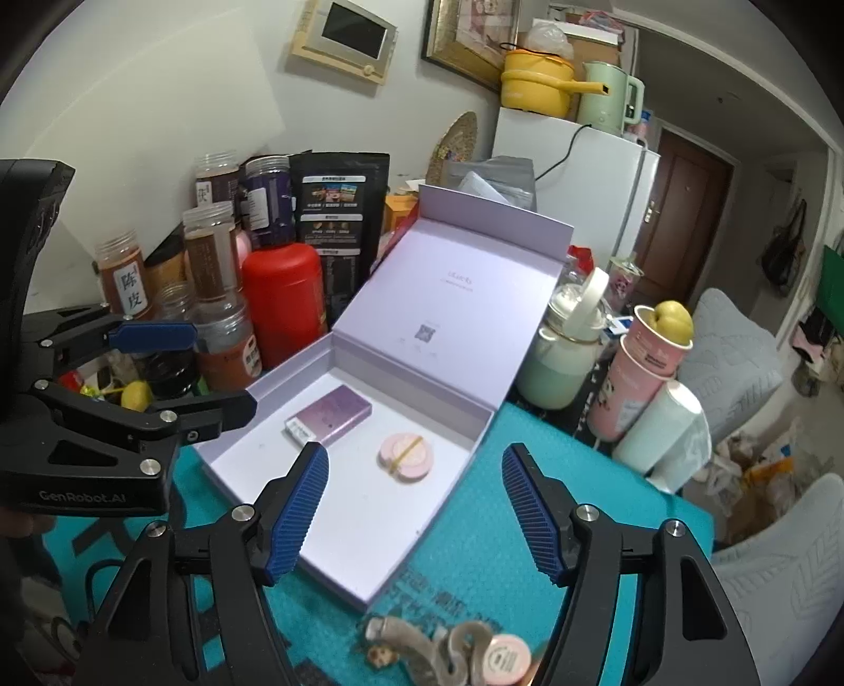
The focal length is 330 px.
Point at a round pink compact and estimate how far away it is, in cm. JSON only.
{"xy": [405, 456], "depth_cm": 31.6}
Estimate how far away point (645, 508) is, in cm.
28.2
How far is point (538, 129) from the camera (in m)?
0.729
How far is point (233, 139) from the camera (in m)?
0.319
